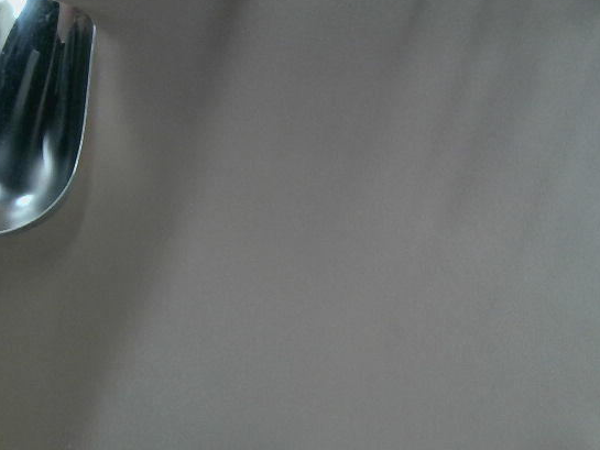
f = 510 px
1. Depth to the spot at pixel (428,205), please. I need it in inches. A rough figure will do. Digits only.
13
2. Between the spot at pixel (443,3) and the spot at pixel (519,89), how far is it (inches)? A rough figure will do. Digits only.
3
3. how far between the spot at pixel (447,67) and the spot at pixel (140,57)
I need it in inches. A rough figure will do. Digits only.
8
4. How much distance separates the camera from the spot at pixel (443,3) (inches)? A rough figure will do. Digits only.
13
